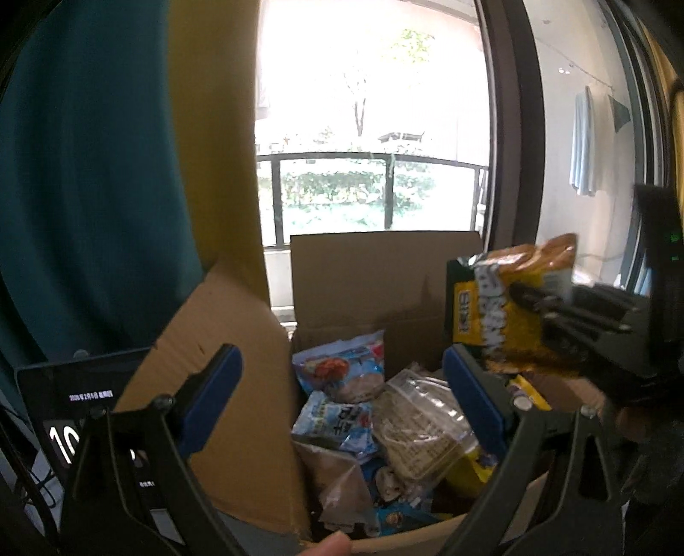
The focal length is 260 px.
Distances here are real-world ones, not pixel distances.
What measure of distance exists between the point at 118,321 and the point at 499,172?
0.499 metres

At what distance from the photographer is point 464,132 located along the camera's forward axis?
1646 mm

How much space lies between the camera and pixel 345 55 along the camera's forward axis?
125.6 cm

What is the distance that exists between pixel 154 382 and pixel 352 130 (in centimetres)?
176.0

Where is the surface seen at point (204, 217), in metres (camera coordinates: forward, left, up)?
(0.176, 0.103, 0.046)

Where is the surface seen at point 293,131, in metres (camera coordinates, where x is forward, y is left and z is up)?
(1.449, 0.293, 0.916)

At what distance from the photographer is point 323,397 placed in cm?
21.5

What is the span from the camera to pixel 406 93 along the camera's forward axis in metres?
1.461

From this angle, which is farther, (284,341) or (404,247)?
(404,247)

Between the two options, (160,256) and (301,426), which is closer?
(160,256)

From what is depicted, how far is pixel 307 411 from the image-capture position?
0.653 feet

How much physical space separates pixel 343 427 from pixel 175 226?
0.199 metres

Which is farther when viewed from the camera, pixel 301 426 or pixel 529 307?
pixel 301 426

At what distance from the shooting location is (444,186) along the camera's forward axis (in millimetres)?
1789

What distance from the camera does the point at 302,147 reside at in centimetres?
150.7

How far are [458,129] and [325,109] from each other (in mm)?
1019

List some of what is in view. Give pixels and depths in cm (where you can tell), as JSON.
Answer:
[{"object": "yellow-brown snack bag", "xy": [513, 299], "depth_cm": 17.3}, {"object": "blue-and-white packet", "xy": [342, 372], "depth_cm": 25.4}, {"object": "dark tablet screen", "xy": [68, 406]}, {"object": "open cardboard box", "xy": [350, 273], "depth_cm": 31.1}]

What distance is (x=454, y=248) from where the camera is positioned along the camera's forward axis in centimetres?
33.3
